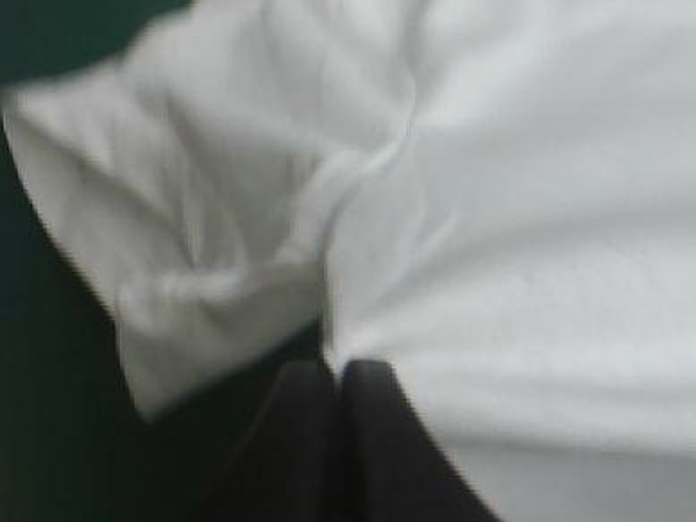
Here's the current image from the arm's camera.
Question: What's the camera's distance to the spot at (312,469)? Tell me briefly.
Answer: Somewhere near 9 centimetres.

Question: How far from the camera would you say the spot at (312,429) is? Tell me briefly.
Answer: Roughly 10 centimetres from the viewpoint.

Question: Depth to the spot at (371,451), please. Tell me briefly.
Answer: Its depth is about 9 centimetres.

